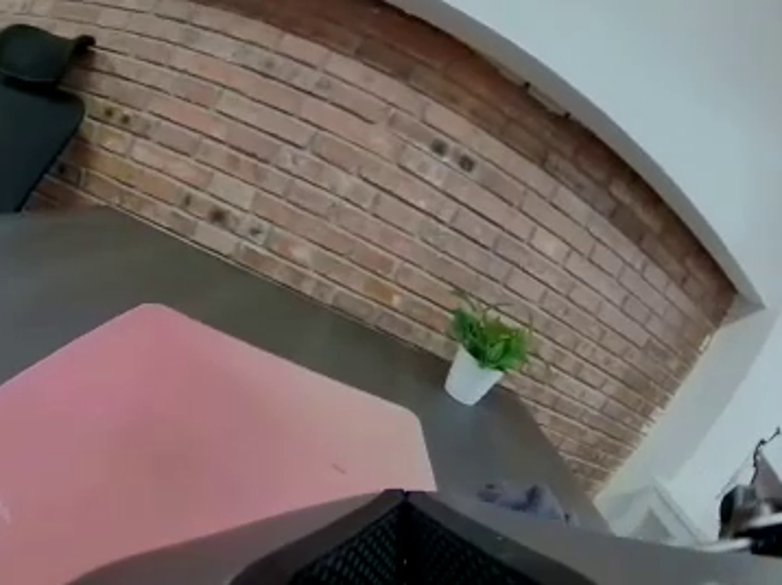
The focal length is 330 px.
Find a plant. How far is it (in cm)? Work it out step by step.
Location: (496, 343)
Edges: (453, 316), (524, 360)
Apparent size = √((524 - 453)² + (360 - 316)²) = 84 px
Actual size ≈ 16.5 cm
Distance = focal length · actual size / apparent size = 330 · 16.5 / 84 = 64.8 cm
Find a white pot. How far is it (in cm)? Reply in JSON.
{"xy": [468, 380], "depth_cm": 64.6}
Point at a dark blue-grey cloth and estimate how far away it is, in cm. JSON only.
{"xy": [520, 498], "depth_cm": 18.2}
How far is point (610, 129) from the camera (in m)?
0.585
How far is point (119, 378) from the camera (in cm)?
26.8
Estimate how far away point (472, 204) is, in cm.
72.4
